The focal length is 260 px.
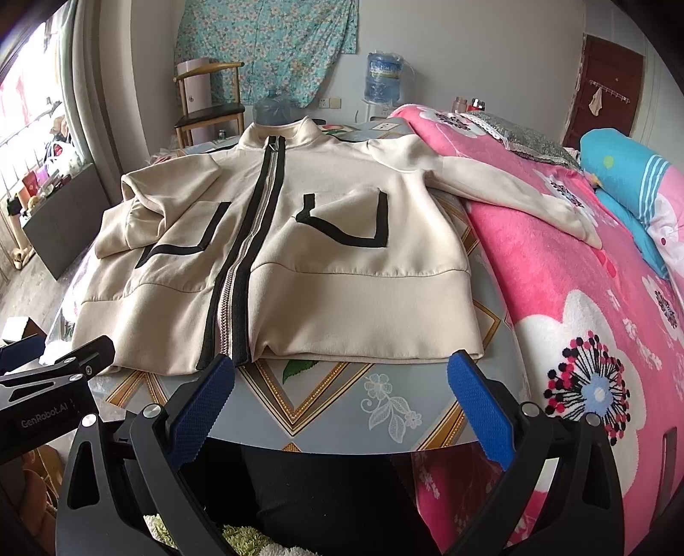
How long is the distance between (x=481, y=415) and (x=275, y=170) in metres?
0.47

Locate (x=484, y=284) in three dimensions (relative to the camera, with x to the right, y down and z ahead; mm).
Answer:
(162, 1, 262)

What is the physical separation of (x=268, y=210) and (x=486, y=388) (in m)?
0.34

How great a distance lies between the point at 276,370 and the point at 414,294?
144mm

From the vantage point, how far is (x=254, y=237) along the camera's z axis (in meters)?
0.29

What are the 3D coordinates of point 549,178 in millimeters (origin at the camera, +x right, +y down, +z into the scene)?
(633, -314, 553)

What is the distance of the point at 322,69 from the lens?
57.63 inches

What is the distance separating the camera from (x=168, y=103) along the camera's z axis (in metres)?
1.26

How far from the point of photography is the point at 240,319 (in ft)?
0.67

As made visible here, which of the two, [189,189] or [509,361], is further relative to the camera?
[189,189]

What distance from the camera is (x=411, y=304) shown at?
240 mm

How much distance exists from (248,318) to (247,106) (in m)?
2.10

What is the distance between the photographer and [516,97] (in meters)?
1.56

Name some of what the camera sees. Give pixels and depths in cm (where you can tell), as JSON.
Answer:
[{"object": "cream zip jacket", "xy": [342, 255], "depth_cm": 28.2}, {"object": "pink flowered blanket", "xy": [576, 300]}, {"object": "patterned table", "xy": [342, 406], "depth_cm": 19.0}, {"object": "blue pillow", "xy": [619, 167]}, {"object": "water dispenser", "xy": [382, 80]}]

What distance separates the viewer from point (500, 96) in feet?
5.18

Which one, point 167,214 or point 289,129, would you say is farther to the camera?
point 289,129

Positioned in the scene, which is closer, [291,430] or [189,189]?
[291,430]

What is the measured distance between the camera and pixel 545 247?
0.923ft
